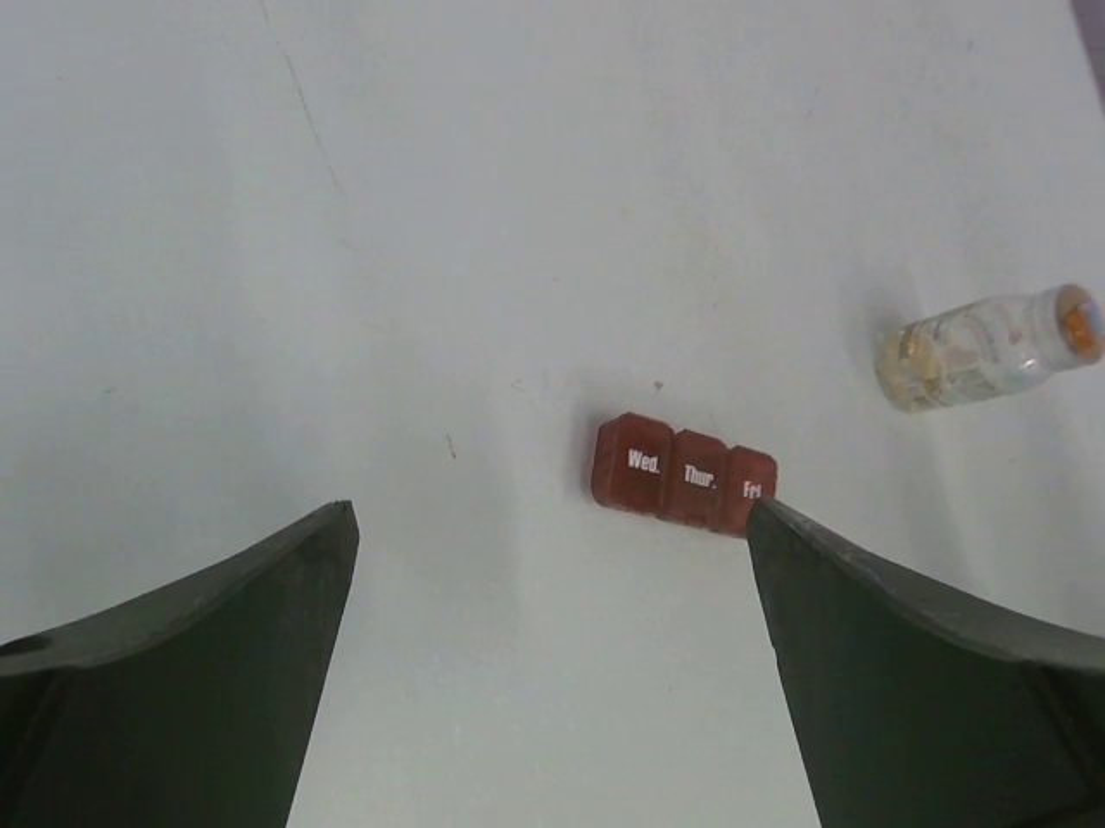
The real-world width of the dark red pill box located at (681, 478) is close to 4.0 cm.
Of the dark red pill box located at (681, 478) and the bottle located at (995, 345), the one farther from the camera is the bottle.
